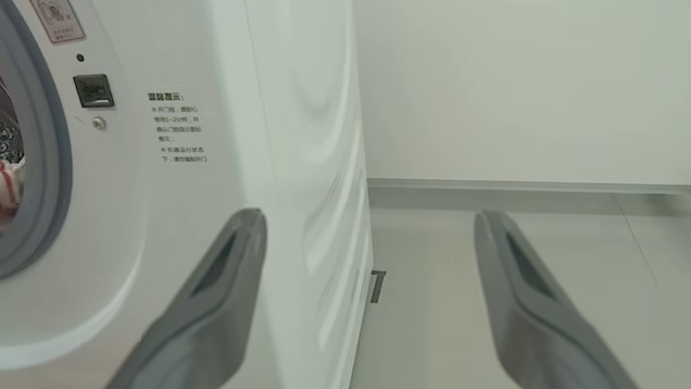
**Question:** Which is nearer to the camera, would you say: the spot at pixel x=66, y=336 or the spot at pixel x=237, y=71?
Options: the spot at pixel x=66, y=336 | the spot at pixel x=237, y=71
**Answer:** the spot at pixel x=237, y=71

**Question:** For this image, is the spot at pixel x=394, y=373 less than 30 centimeters away from the camera?
Options: No | Yes
**Answer:** No

**Question:** How much farther than the spot at pixel x=271, y=380 is the spot at pixel x=487, y=46 from the camera?
Options: 46.4 centimeters | 97.9 centimeters | 22.0 centimeters
**Answer:** 46.4 centimeters

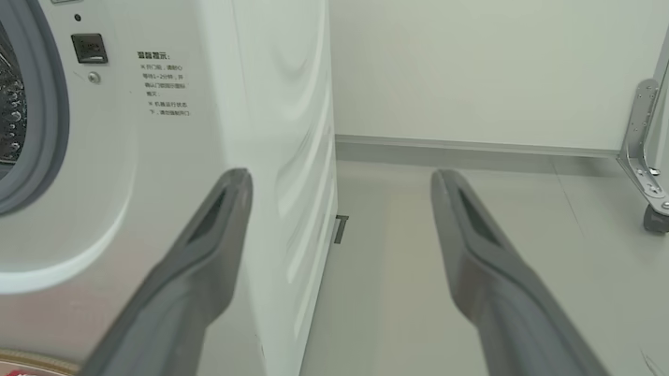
**Question:** Which is nearer to the camera, would you say: the spot at pixel x=282, y=198 or the spot at pixel x=443, y=137?
Options: the spot at pixel x=443, y=137 | the spot at pixel x=282, y=198
**Answer:** the spot at pixel x=282, y=198

**Question:** For this image, is the spot at pixel x=285, y=203 less than 28 centimeters away from the camera?
Options: No | Yes
**Answer:** No

**Question:** How much farther than the spot at pixel x=189, y=37 is the spot at pixel x=238, y=65 from the camera?
Options: 5.0 centimeters | 39.8 centimeters | 10.0 centimeters | 20.0 centimeters
**Answer:** 5.0 centimeters

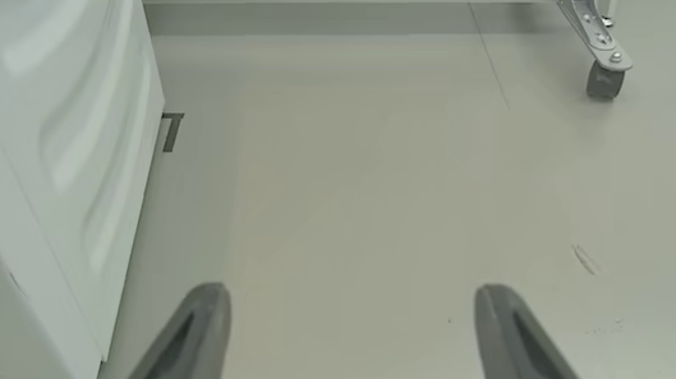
**Question:** Which is nearer to the camera, would you say: the small wheel at x=601, y=78 or the spot at pixel x=169, y=241?
Options: the spot at pixel x=169, y=241 | the small wheel at x=601, y=78
**Answer:** the spot at pixel x=169, y=241

**Question:** For this image, is the spot at pixel x=408, y=144 less than 40 centimeters away from the camera?
Options: No | Yes
**Answer:** No

**Question:** How much farther than the spot at pixel x=182, y=342 is the spot at pixel x=422, y=185 from the camera?
Options: 34.5 centimeters | 65.0 centimeters | 18.3 centimeters
**Answer:** 65.0 centimeters

